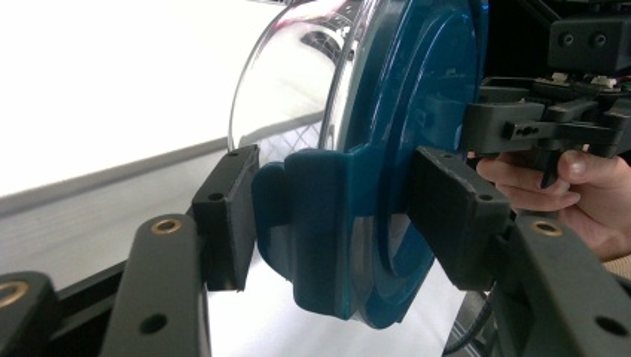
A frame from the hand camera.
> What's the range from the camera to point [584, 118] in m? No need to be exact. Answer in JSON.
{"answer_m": 0.18}
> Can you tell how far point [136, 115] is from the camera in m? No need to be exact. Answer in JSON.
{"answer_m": 0.39}
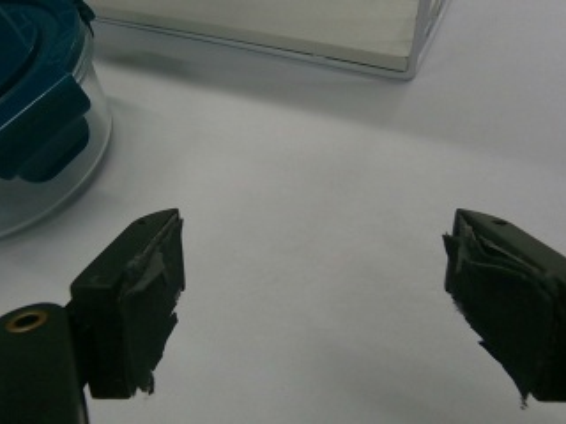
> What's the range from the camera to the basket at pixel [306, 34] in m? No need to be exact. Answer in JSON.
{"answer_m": 0.25}
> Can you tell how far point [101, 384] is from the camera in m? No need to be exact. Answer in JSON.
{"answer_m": 0.07}
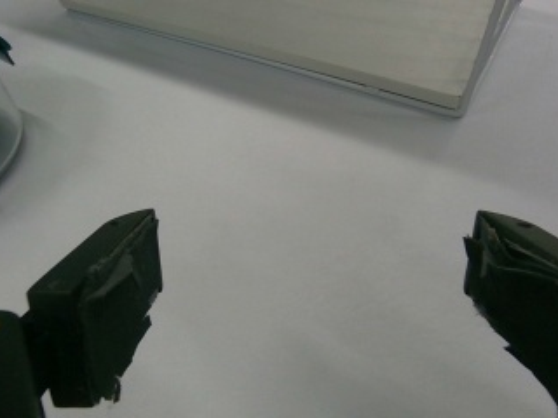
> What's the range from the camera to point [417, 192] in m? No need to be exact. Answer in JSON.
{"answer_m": 0.21}
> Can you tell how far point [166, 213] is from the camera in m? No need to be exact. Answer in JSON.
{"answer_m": 0.22}
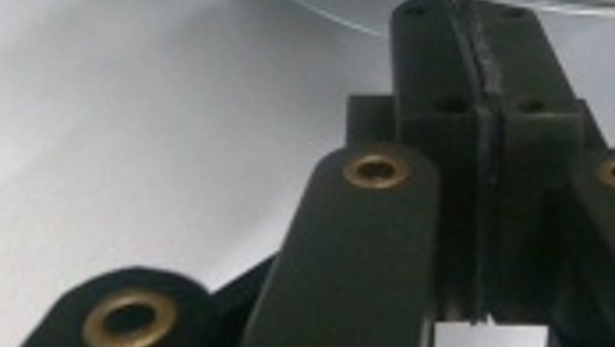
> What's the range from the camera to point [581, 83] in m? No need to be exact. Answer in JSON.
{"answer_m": 0.15}
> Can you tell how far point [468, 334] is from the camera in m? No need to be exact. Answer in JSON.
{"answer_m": 0.14}
